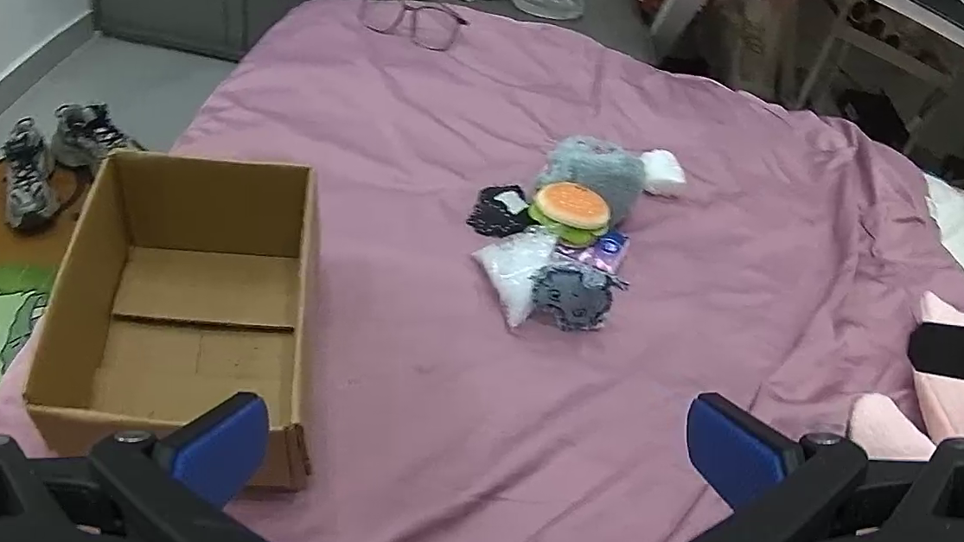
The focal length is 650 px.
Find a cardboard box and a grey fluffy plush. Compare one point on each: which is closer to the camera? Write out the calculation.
Cardboard box: at (181, 302), depth ≈ 43.5 cm
Grey fluffy plush: at (590, 162), depth ≈ 54.0 cm
Depths: 43.5 < 54.0
Closer to the camera: cardboard box
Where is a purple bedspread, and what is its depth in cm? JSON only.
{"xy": [465, 443], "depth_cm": 40.6}
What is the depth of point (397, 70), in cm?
69.0
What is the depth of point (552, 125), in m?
0.671
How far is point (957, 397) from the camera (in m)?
0.431
